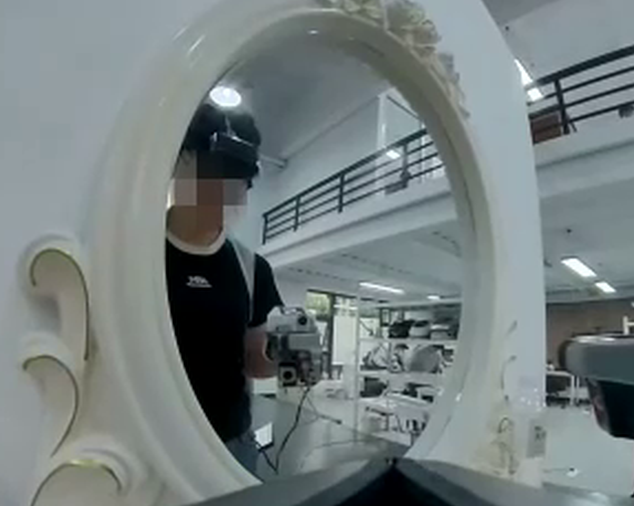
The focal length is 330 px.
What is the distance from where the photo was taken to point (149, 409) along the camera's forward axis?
197 millimetres

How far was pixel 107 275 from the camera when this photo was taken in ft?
0.66

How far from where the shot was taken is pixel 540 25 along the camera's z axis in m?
3.43

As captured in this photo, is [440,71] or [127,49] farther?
[440,71]

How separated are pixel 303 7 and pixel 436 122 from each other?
0.28 m

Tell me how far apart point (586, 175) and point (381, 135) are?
9.598 feet

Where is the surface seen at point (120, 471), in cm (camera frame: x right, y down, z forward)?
(-13.4, 13.4, 18.0)

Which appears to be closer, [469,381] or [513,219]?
[469,381]

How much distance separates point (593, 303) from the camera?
4.86 m

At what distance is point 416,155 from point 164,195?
14.942ft

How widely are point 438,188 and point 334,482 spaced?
379.8cm

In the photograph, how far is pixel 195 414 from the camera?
214mm

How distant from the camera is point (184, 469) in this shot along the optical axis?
0.650ft

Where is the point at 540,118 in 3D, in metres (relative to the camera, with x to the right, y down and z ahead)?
(2.226, -1.489, 2.897)

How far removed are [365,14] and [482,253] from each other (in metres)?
0.39

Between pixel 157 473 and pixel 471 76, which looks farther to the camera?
pixel 471 76

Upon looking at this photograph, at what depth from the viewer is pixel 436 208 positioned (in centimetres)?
355.5

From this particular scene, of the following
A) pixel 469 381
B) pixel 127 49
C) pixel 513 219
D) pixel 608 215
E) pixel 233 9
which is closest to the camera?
pixel 127 49

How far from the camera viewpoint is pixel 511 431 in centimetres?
40.5

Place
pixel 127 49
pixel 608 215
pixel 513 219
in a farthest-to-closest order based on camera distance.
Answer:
pixel 608 215 > pixel 513 219 > pixel 127 49

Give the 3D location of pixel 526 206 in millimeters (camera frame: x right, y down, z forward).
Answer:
(488, -124, 690)

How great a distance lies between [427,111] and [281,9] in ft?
0.96

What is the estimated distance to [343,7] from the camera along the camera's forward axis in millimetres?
364
